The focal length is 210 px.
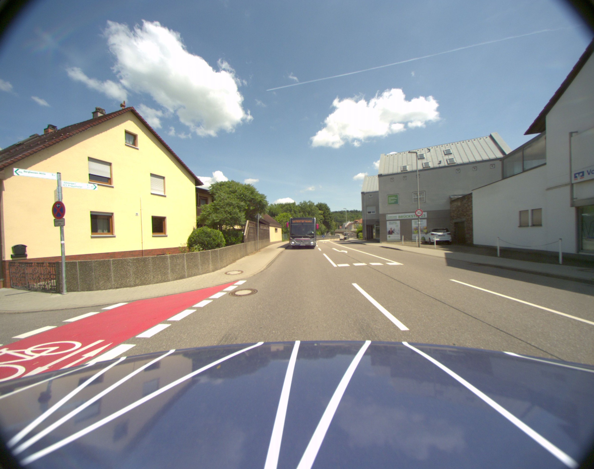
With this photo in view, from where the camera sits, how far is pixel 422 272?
27.4 feet

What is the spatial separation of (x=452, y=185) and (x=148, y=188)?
2789cm

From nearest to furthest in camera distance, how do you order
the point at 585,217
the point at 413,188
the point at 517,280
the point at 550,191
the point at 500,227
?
the point at 517,280
the point at 585,217
the point at 550,191
the point at 500,227
the point at 413,188

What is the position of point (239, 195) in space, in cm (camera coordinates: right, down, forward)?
(-403, -284, 1430)

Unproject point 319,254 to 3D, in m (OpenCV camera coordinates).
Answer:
(1.59, 1.32, 15.75)

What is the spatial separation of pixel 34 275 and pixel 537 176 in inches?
884

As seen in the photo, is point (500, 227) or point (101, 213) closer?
point (101, 213)

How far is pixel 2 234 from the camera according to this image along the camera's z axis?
26.0ft

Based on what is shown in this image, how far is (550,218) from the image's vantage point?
1013 centimetres

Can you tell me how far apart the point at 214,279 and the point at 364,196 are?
33.8 meters

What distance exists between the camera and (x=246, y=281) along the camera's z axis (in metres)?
7.70

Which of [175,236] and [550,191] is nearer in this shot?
[550,191]

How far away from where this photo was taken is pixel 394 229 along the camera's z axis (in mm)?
25401

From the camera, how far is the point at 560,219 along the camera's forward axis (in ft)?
31.5

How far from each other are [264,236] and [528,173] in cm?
1880

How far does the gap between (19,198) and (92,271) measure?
549cm

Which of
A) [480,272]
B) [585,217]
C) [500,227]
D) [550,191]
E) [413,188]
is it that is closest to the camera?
[480,272]

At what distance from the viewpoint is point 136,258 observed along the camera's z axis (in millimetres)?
12246

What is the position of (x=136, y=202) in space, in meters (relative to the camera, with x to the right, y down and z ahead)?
(-9.55, -2.03, 12.33)

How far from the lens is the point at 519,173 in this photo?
40.0 feet

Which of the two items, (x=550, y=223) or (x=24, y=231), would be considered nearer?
(x=24, y=231)

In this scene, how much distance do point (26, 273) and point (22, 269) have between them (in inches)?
7.2

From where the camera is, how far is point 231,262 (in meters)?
10.6
